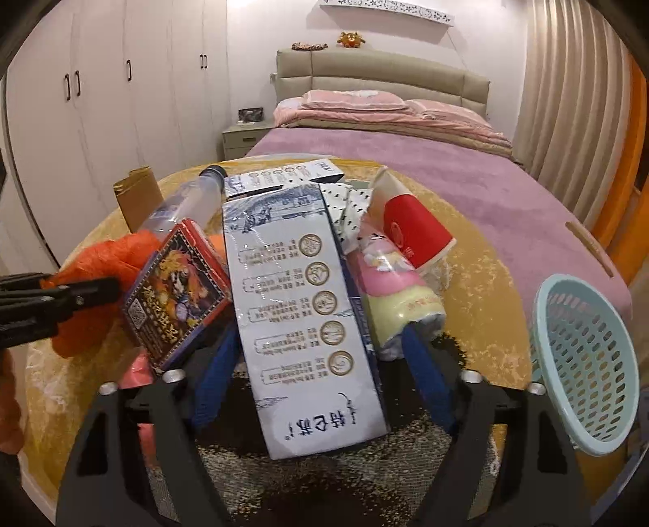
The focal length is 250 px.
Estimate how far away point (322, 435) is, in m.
0.089
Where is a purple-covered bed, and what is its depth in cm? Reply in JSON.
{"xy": [426, 162], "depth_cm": 97.9}
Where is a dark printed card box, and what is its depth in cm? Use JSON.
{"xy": [178, 292], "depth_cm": 12.7}
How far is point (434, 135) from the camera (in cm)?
133.9
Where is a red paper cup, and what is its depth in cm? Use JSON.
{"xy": [417, 231], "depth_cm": 15.8}
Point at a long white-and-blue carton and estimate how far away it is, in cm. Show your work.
Location: (304, 308)
Endpoints: (240, 334), (360, 306)
Size in pixels = sqrt((360 - 240)**2 + (334 - 306)**2) = 123 px
Actual size ~ 5.6 cm
Depth = focal length * actual size / size in pixels = 250 * 5.6 / 123 = 11.4 cm
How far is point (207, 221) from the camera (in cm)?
25.1
